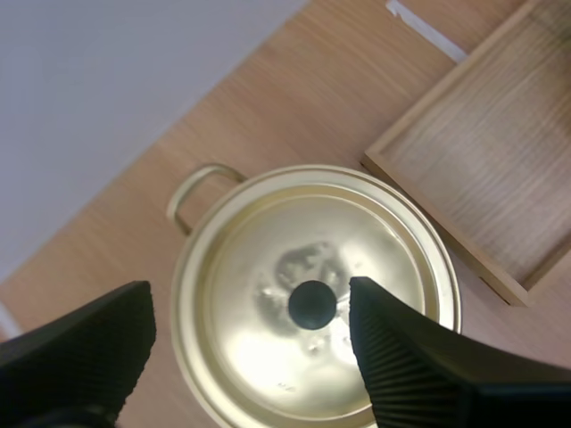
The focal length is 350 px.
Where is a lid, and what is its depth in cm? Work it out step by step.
Location: (268, 242)
Opposite edges: (171, 296), (459, 296)
Size in the image = 459 - 171 = 288 px
True size ~ 17.4 cm
Distance from the camera = focal length * true size / size in the image = 350 * 17.4 / 288 = 21.1 cm
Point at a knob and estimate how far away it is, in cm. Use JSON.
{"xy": [312, 304], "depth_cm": 18.2}
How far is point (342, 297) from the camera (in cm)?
20.4
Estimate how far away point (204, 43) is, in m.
0.337
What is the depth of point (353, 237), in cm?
21.6
